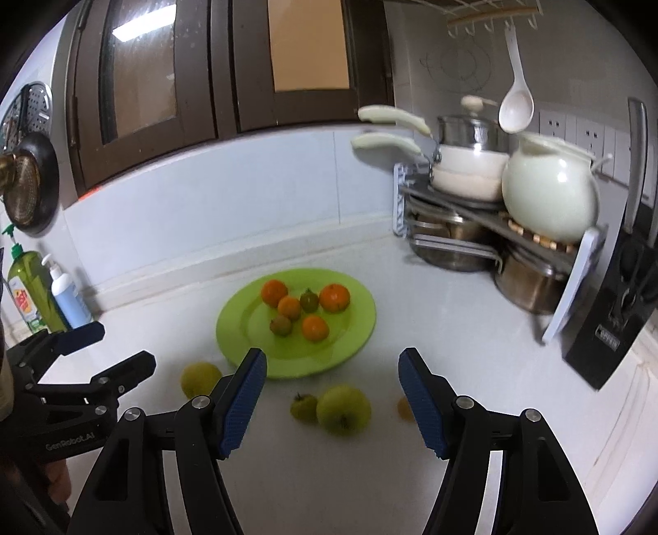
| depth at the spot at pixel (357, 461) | 18.5 cm |
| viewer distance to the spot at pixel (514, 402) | 20.4 cm |
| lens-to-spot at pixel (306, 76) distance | 40.4 cm |
